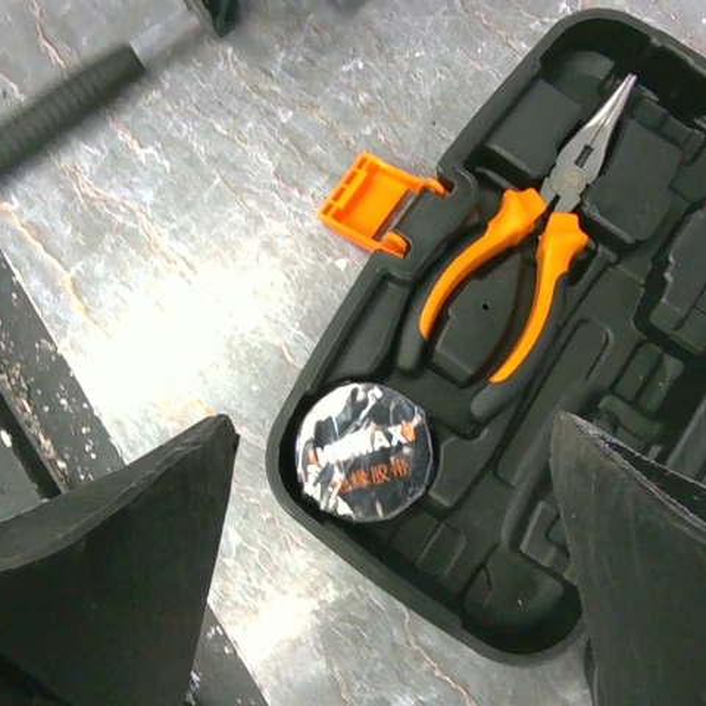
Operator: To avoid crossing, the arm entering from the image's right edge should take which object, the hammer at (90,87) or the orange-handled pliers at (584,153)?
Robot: the orange-handled pliers
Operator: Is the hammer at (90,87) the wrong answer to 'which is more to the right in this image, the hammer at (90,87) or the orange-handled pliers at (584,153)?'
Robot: yes
